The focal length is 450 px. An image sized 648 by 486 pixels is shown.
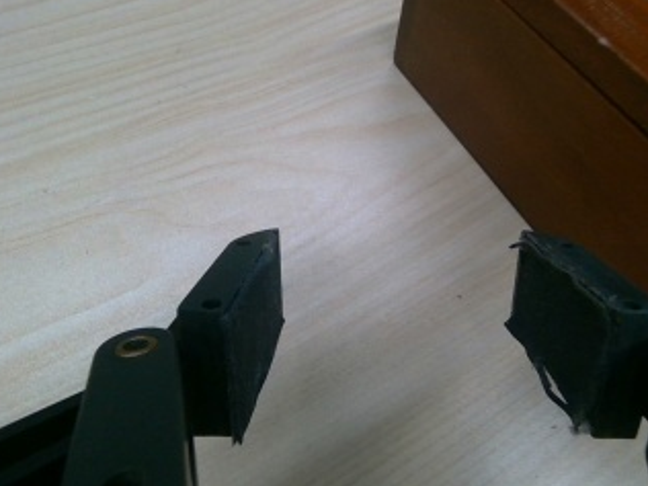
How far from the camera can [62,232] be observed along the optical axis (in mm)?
138

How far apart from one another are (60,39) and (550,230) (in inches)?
7.46

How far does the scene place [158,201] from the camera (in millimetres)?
143

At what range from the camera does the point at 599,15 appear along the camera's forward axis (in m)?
0.097

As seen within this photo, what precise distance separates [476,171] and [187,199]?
9.6 centimetres

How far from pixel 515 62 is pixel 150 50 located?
134 mm

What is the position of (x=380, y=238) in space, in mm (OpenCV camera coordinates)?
(18, -1, 138)

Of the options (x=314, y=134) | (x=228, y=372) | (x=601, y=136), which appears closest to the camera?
(x=228, y=372)

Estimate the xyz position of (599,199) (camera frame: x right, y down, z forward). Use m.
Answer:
(0.072, -0.011, 0.111)

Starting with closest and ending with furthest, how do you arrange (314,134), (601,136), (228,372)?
(228,372) < (601,136) < (314,134)

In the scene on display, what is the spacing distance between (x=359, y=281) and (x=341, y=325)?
0.014 m

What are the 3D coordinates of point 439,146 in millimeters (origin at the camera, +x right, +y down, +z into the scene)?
(41, -34, 155)

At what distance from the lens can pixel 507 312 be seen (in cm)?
12.7

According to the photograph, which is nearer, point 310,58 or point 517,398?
point 517,398

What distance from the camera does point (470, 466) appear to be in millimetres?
108

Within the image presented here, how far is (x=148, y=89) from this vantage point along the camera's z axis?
16.5cm

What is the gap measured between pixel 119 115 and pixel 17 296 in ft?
0.221

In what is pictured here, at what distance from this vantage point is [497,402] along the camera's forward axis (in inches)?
4.53

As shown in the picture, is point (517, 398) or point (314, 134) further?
point (314, 134)

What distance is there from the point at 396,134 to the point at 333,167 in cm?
2.7

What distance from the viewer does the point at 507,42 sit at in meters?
0.117

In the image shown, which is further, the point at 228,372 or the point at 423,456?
the point at 423,456

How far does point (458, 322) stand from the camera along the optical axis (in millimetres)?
125
